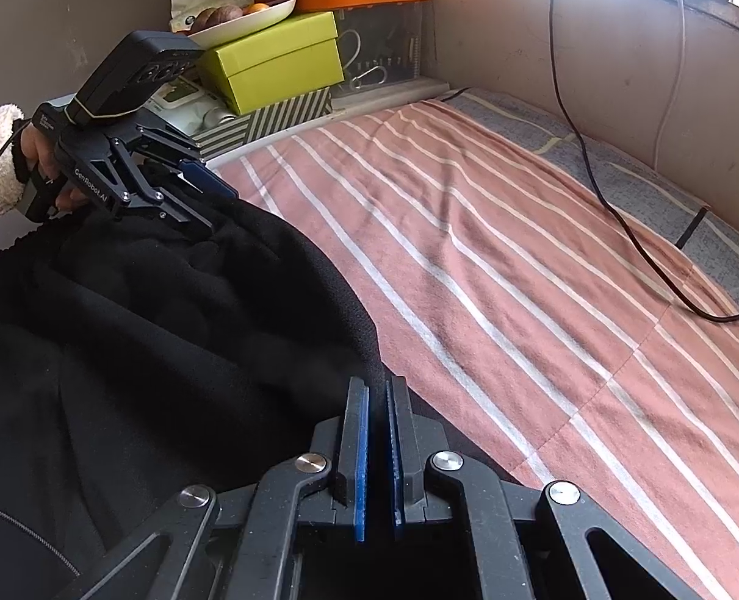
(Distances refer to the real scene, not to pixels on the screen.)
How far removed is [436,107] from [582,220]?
248 mm

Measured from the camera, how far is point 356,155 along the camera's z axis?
0.329 m

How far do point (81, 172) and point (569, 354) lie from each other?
0.302 meters

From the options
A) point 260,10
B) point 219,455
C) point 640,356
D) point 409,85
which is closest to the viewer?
point 219,455

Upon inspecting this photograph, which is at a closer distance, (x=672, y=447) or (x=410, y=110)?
(x=672, y=447)

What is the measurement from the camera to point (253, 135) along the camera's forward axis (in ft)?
1.329

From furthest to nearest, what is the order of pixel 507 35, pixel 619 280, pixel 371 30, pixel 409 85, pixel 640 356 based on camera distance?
pixel 409 85
pixel 371 30
pixel 507 35
pixel 619 280
pixel 640 356

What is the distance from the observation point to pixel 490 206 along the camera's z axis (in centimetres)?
26.0

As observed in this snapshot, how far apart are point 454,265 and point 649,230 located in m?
0.173

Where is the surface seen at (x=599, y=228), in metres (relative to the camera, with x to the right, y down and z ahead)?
(0.170, -0.052, 0.236)

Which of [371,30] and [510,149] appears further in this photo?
[371,30]

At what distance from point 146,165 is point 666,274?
395mm

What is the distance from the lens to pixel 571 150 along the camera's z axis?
0.319 m

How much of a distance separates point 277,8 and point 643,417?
1.631 feet

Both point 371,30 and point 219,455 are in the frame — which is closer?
point 219,455

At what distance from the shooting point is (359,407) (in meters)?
0.099

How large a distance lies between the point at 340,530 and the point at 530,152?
0.351 m

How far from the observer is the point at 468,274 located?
0.713 feet

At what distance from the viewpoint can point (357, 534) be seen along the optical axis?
2.55 inches

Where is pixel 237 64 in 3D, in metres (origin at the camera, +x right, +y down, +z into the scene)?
(-0.148, -0.262, 0.339)

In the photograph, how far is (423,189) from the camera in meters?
0.280

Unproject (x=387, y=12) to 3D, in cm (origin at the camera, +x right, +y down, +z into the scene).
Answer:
(2.5, -41.4, 42.4)

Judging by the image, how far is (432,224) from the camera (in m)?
0.251
